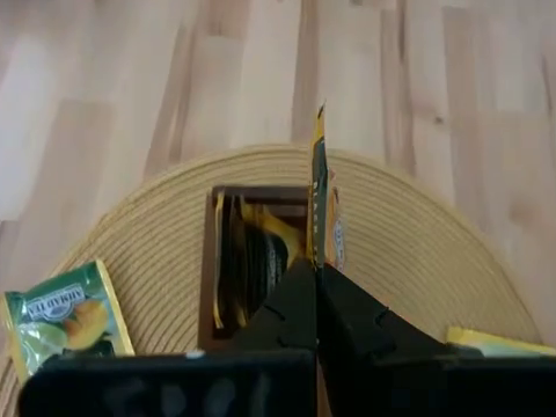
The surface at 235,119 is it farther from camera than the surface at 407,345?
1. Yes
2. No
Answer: 1. Yes
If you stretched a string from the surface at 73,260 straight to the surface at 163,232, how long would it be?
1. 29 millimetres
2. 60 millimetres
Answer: 2. 60 millimetres
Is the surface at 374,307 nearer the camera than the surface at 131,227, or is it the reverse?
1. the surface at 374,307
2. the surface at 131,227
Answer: 1. the surface at 374,307
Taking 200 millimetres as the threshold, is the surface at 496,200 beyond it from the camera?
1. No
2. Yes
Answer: 2. Yes
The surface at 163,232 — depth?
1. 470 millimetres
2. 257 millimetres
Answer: 2. 257 millimetres
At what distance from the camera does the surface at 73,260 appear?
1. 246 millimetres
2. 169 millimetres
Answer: 1. 246 millimetres
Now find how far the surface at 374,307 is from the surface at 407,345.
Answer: 15 millimetres
